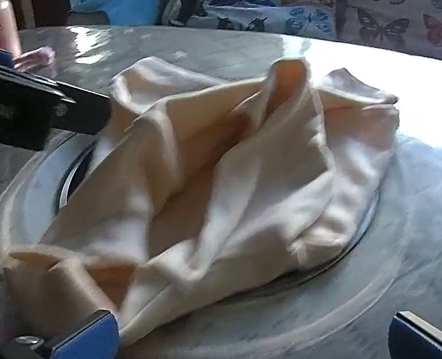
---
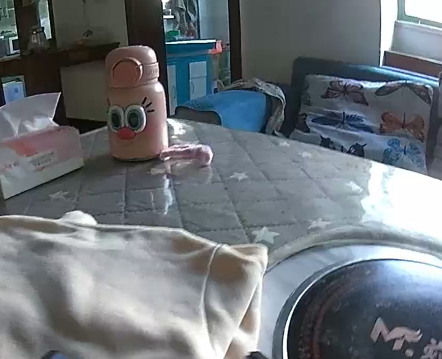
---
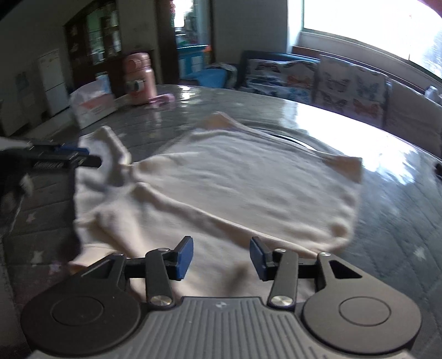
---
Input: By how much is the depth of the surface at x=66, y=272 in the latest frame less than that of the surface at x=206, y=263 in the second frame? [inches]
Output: 3.9 inches
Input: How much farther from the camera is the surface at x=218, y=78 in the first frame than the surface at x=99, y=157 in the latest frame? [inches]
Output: 8.6 inches
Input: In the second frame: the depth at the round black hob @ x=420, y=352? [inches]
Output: Approximately 8.7 inches
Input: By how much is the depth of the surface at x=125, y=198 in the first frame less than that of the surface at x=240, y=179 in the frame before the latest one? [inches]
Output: 9.1 inches
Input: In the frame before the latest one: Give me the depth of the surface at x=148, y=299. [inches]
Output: Approximately 8.9 inches
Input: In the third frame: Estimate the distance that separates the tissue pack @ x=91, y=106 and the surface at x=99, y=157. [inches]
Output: Approximately 11.8 inches
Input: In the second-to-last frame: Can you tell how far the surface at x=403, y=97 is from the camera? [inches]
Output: Approximately 62.9 inches
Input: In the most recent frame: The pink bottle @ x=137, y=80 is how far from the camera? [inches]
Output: Approximately 18.4 inches
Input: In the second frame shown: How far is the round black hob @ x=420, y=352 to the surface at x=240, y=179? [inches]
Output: Approximately 11.5 inches
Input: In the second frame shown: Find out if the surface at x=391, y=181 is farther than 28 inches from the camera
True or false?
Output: False
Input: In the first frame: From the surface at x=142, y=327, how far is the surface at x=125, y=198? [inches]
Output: Approximately 3.0 inches
